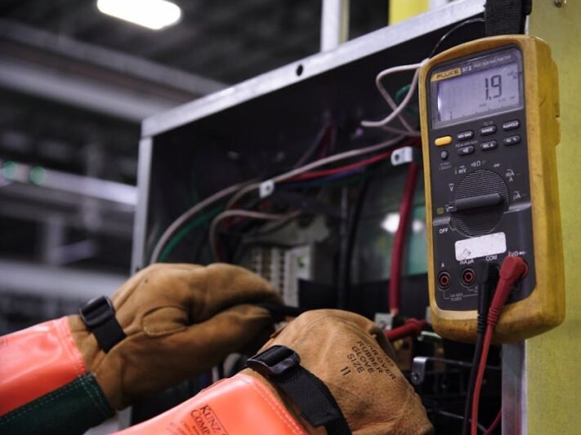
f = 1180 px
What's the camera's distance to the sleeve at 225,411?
Approximately 29 inches.
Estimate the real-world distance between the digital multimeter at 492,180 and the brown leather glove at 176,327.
approx 12 inches
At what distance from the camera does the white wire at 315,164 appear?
Its depth is about 39 inches.
